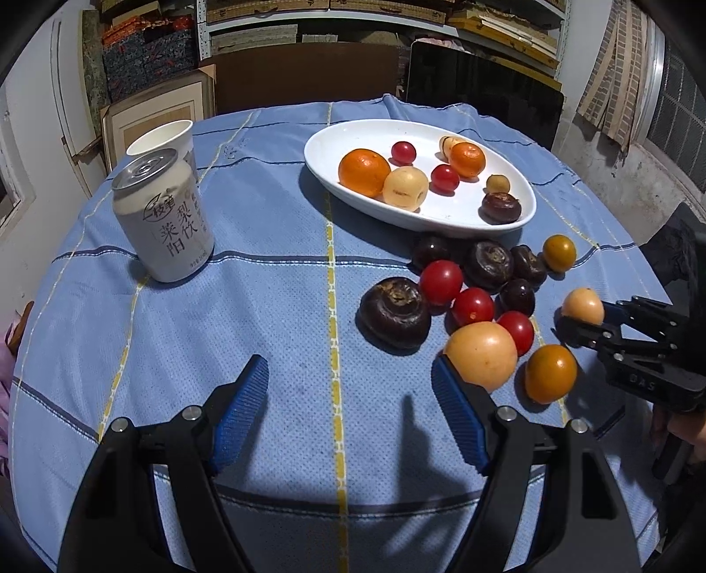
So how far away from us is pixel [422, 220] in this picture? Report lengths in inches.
7
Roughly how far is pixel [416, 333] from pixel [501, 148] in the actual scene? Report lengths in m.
0.46
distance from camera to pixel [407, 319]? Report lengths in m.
0.15
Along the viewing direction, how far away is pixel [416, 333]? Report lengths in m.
0.15
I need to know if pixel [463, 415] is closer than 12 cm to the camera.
Yes.
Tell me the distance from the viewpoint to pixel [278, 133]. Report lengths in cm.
37
